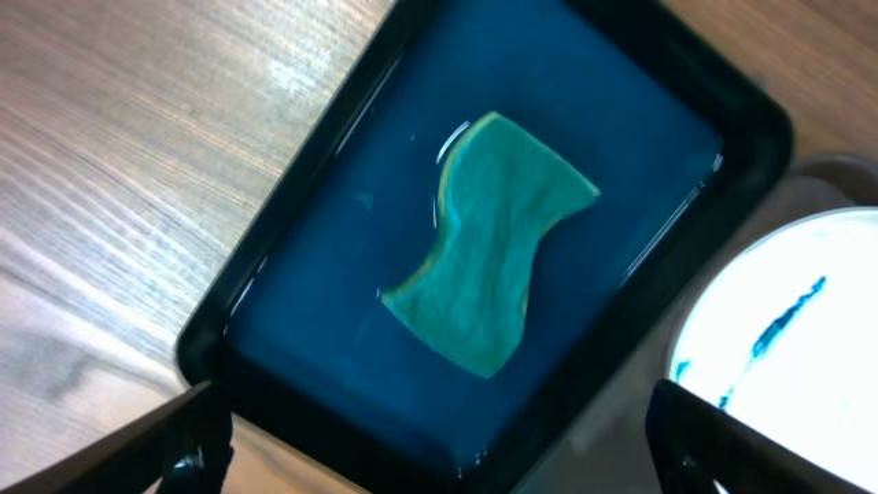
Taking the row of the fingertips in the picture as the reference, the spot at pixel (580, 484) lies below it.
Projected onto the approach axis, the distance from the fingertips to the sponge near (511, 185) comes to 13 cm.
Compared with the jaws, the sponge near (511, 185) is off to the right.
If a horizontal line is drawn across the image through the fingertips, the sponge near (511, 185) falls above it.
